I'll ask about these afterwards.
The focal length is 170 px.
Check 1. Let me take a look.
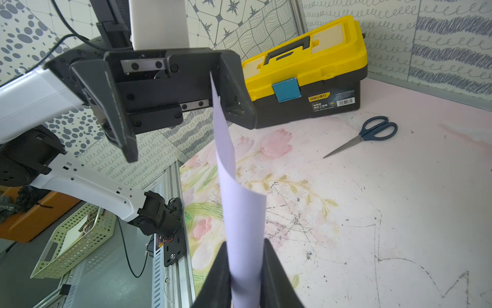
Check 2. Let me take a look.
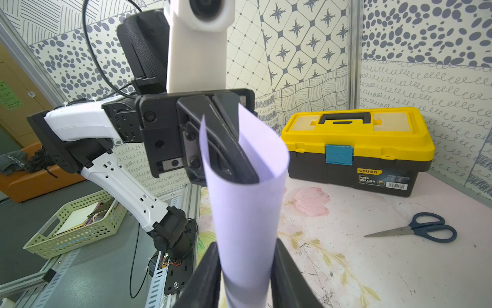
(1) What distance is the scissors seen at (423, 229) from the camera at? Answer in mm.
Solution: 383 millimeters.
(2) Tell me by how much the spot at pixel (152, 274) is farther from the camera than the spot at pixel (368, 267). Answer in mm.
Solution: 118 millimeters.
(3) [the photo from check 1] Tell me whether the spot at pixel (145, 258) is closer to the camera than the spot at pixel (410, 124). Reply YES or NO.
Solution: NO.
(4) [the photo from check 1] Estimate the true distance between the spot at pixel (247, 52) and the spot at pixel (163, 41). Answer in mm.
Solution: 580 millimeters.
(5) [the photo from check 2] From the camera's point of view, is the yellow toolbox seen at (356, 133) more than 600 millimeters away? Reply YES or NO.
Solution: NO.
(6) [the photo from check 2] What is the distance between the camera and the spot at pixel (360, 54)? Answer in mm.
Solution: 649 millimeters.
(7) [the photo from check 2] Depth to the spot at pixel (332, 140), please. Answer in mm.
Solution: 469 millimeters.
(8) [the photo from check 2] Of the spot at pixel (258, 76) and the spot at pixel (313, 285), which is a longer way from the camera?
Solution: The spot at pixel (258, 76).
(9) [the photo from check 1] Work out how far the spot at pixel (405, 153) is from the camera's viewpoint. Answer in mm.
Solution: 362 millimeters.
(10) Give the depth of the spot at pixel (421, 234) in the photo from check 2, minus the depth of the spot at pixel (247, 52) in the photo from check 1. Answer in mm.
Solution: -295 millimeters.
